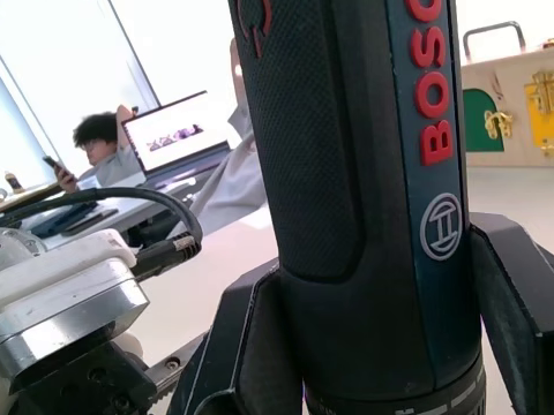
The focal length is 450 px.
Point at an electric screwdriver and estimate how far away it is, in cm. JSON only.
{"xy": [349, 44], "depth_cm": 6.0}
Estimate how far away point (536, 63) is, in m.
0.47
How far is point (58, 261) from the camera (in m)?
0.13
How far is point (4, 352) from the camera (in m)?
0.12
